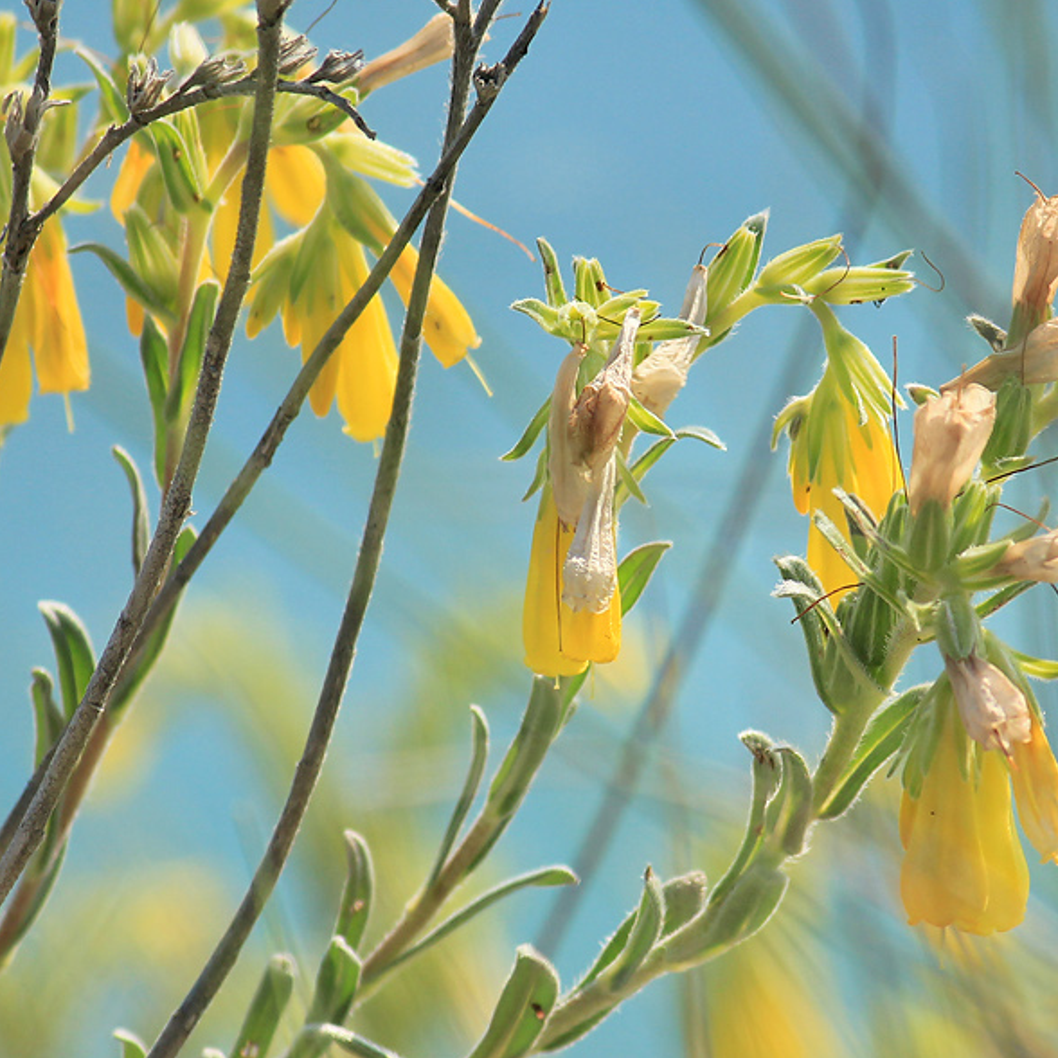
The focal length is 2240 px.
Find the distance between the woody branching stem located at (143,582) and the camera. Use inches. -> about 6.5 inches
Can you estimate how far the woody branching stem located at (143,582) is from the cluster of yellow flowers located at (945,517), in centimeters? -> about 6.1 centimeters
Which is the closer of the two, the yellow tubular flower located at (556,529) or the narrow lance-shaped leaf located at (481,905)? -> the yellow tubular flower
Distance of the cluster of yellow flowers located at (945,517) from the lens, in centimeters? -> about 17.3 centimeters
